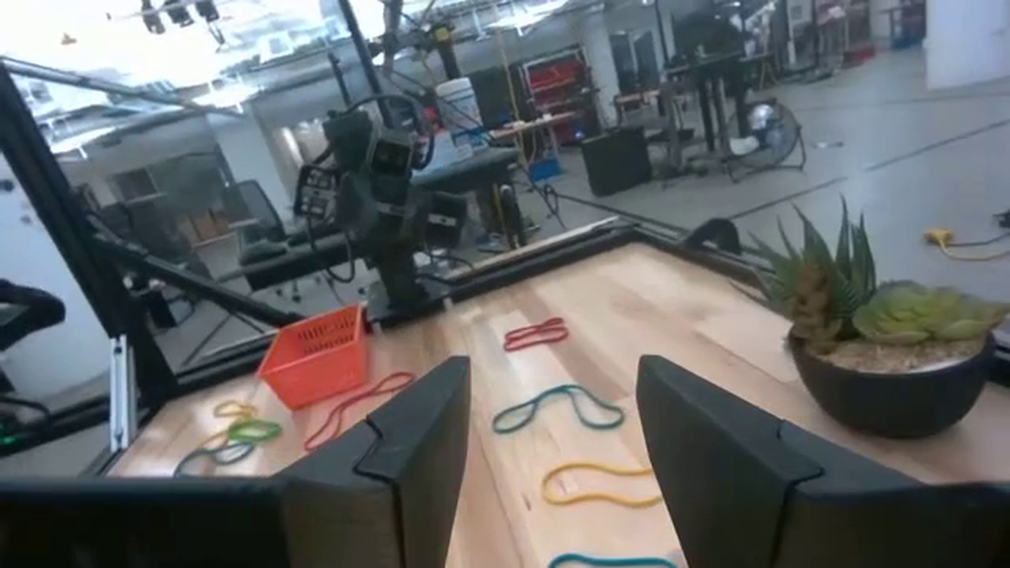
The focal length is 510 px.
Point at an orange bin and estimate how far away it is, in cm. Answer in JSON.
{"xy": [313, 365], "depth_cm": 55.3}
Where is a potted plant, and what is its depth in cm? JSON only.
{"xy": [892, 346], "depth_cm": 29.0}
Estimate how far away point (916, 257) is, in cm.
230.1
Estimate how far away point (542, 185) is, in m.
4.460
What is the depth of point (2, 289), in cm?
55.6
